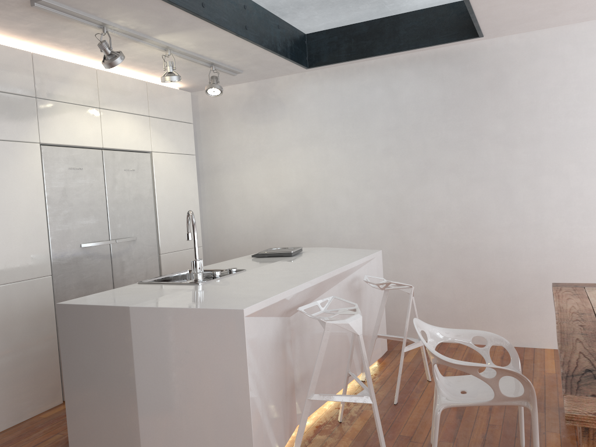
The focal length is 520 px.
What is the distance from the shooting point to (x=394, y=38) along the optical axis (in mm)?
4331

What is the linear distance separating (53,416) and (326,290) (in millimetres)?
1992

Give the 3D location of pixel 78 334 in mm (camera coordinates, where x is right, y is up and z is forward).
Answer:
(-1036, -524, 2441)

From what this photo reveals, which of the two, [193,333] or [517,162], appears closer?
[193,333]

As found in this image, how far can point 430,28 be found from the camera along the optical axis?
4.20 meters

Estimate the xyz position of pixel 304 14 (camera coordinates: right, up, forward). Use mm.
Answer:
(49, 1687, 4163)

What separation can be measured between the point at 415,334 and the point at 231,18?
300 cm

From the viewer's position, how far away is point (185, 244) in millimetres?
4943

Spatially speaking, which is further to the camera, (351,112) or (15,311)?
(351,112)

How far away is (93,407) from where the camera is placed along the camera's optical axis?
2434 millimetres

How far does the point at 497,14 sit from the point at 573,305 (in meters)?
2.13

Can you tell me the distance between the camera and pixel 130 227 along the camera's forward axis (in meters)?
4.31

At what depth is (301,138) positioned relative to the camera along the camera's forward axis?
491 centimetres

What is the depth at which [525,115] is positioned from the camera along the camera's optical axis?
4076 mm

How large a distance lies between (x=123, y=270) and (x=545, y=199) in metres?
3.42

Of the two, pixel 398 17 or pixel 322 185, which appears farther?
pixel 322 185

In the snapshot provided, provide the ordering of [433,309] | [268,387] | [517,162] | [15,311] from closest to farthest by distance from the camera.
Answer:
[268,387] → [15,311] → [517,162] → [433,309]

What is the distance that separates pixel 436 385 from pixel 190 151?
348 centimetres

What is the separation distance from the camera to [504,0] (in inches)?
130

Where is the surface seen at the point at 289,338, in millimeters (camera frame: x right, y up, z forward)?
(-47, -634, 2846)

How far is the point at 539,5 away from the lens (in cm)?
344

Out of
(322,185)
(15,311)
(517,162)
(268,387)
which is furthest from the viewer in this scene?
(322,185)

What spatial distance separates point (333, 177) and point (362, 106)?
69 centimetres
